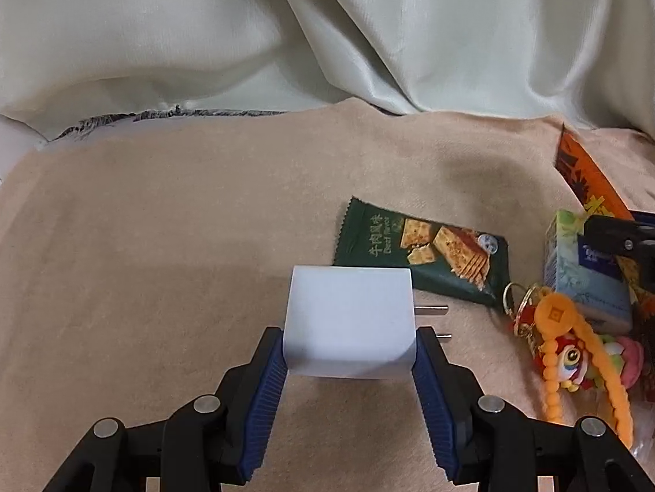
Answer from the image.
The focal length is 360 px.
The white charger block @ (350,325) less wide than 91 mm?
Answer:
yes
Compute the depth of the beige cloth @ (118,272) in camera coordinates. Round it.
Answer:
~18 cm
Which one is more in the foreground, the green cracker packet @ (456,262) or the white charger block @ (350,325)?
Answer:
the white charger block
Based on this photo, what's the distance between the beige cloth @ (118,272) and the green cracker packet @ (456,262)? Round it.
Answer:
~19 cm
